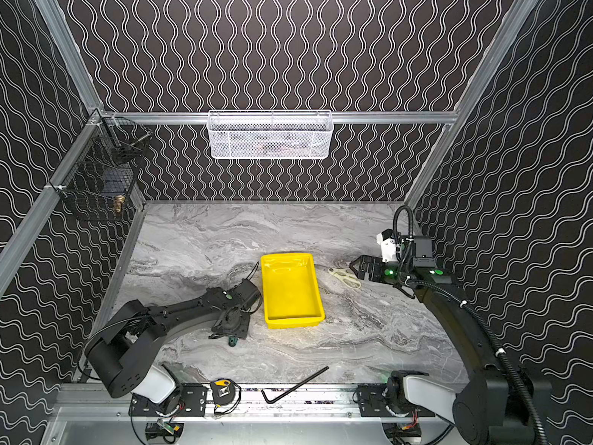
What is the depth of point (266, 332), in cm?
88.2
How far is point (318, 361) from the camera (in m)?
0.823
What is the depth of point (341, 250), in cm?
108.1
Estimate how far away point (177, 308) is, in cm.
53.0
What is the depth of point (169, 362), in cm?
82.3
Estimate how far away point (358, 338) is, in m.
0.867
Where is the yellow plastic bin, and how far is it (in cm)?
(292, 295), 94.0 cm
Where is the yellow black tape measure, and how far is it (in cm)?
(223, 389), 75.0 cm
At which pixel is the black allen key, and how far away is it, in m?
(301, 383), 0.782 m
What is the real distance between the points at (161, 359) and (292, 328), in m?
0.400
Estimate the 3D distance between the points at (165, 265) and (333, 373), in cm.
67.1
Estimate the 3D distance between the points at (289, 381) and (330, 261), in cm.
43.8
